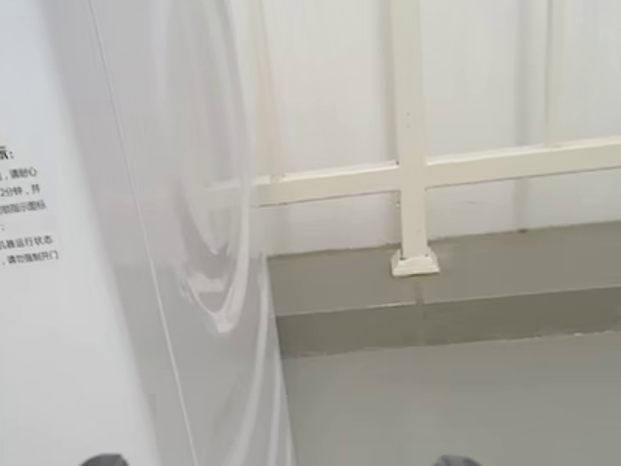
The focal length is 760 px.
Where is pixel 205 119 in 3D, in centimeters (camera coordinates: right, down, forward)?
(-6.6, -6.9, 48.9)

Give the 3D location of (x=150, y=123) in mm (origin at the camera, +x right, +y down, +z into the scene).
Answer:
(-76, -51, 371)

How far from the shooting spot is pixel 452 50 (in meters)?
1.10

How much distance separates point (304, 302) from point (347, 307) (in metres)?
0.07

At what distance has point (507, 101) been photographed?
1.12m

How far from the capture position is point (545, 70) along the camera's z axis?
1.10 meters

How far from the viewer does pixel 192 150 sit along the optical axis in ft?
1.47

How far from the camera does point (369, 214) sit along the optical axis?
1213mm

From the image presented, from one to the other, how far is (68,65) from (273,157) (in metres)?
0.83

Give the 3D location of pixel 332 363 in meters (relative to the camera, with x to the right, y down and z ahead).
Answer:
(0.033, 0.190, 1.099)

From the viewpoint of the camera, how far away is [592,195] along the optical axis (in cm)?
123.4

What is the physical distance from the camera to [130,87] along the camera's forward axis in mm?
348

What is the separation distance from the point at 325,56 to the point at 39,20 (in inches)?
33.24

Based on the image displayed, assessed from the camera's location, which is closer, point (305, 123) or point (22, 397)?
point (22, 397)

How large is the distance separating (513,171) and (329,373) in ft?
1.25

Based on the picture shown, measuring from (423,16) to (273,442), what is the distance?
662 millimetres

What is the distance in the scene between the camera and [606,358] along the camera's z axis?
3.303 feet

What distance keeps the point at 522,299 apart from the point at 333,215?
31.6 cm

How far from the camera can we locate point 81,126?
0.29 metres
